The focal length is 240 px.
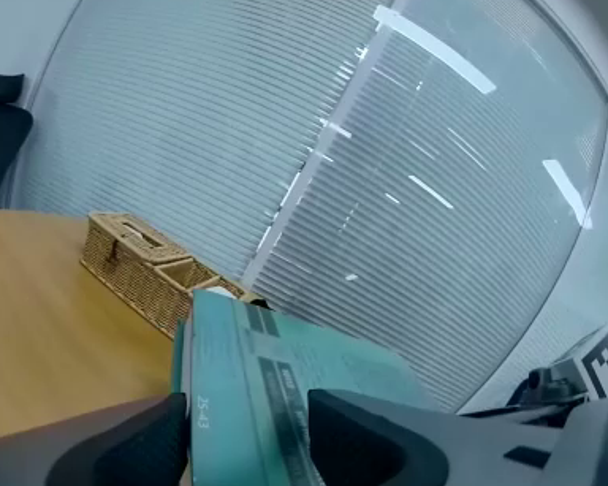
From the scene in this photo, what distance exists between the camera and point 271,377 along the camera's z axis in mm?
98

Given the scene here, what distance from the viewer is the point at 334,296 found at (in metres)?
0.72

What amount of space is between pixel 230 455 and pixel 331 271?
655 millimetres

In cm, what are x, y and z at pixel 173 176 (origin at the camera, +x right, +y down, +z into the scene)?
(-35.6, -19.9, 60.4)

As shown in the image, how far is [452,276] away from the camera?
2.457ft

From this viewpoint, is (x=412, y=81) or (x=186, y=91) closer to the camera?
(x=186, y=91)

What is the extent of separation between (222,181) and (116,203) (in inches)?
13.63

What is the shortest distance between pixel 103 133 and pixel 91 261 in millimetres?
513

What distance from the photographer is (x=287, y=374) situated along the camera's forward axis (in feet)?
0.34

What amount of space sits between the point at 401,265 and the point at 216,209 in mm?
564

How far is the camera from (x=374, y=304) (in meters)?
0.74

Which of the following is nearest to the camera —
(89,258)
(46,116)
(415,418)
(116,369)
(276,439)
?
(415,418)

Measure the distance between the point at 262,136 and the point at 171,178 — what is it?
27.5 centimetres

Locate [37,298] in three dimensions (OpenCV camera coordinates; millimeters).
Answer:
(-351, 62, 190)

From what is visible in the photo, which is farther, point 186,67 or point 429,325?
point 429,325

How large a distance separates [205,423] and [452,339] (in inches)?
37.89

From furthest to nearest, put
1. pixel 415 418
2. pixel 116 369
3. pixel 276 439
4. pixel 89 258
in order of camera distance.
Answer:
pixel 89 258 → pixel 116 369 → pixel 276 439 → pixel 415 418

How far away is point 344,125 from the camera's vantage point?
25.49 inches

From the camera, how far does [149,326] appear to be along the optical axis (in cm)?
29.3

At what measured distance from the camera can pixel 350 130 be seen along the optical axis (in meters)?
0.65

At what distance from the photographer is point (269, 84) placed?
60.0 centimetres

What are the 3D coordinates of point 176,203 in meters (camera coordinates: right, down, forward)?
(-0.354, -0.123, 0.616)

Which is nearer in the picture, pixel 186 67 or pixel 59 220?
pixel 59 220
